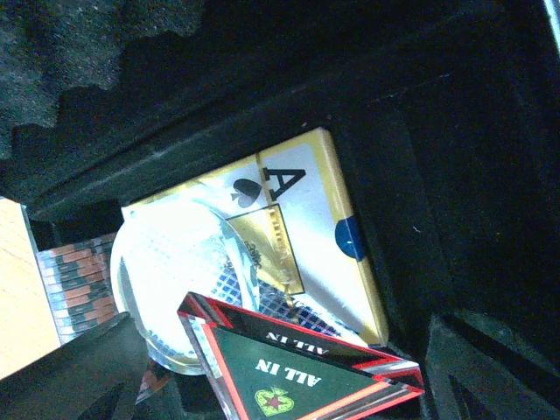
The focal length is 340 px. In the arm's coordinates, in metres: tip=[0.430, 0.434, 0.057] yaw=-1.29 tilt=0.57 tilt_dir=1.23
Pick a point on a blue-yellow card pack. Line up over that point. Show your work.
Blue-yellow card pack: at (306, 220)
Going straight down, the gripper lands at: (287, 328)
Offset right in the image ≈ 0.000 m
Offset up in the image ≈ 0.030 m
Image right, in the arm's axes = (cos(yaw), sin(yaw)) = (cos(-1.29), sin(-1.29)) = (0.277, -0.961)
Image up, in the arm's axes = (-sin(yaw), cos(yaw)) = (0.961, 0.277)
Move = offset right × image right + offset up × image up = 0.000 × (0.277, -0.961) + 0.030 × (0.961, 0.277) = (0.029, 0.008) m
Target = tip + move = (0.430, 0.434) + (0.029, 0.008) = (0.459, 0.442) m
Distance to move = √(0.029² + 0.008²) = 0.030 m
Lined up before the move (within 0.02 m)? 0.030 ≥ 0.02, so no
